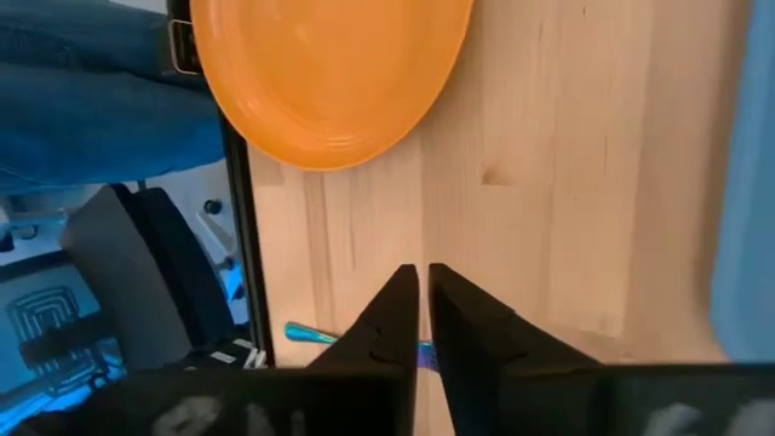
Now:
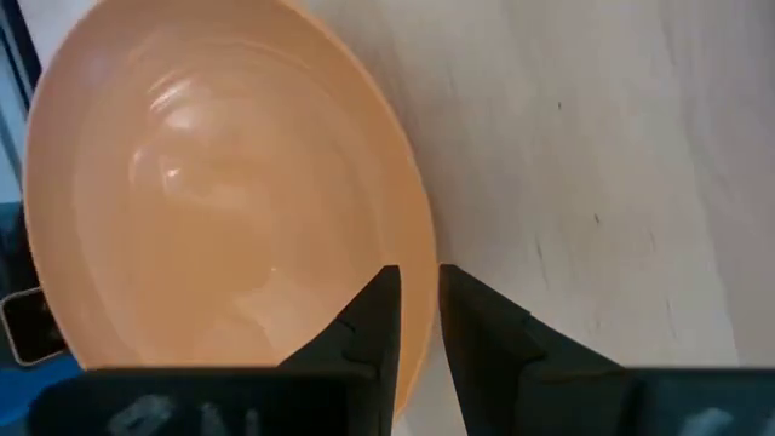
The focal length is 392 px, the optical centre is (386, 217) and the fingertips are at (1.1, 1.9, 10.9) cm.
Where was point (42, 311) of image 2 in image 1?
[191, 41]
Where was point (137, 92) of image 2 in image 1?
out of view
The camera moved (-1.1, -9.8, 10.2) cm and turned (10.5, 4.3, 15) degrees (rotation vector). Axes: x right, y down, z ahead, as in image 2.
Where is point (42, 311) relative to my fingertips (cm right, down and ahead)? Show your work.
In image 1: (191, 41)
Lens distortion: small
Without the rotation = (191, 41) rotated by (-10.5, -4.3, -15) degrees = (134, 173)
Parallax in y = 173 - 311 = -138 px
Pixels from centre = 173 - 217 = -44 px
Depth = (focal length * move down - pixels from centre * move ahead) / parallax = (392 * (-9.8) - (-44) * 10.2) / (-138) = (-3841.6 - (-448.8)) / (-138) = -3392.8 / (-138) = 24.6 cm
Right of the camera ~ -21.9 cm
Down from the camera ~ 6.0 cm
From the fingertips = (right, down, depth) - fingertips = (-21.9, 6.0, 24.6) - (1.1, 1.9, 10.9) = (-23.0, 4.1, 13.7) cm
Between the fingers? no
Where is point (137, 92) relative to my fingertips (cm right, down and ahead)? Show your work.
In image 1: out of view, so can't triangulate
Estimated depth ~ 20.9 cm
Right of the camera ~ -13.5 cm
Down from the camera ~ -6.7 cm
From the fingertips = (right, down, depth) - fingertips = (-13.5, -6.7, 20.9) - (1.1, 1.9, 10.9) = (-14.6, -8.6, 10.0) cm
Between the fingers? no
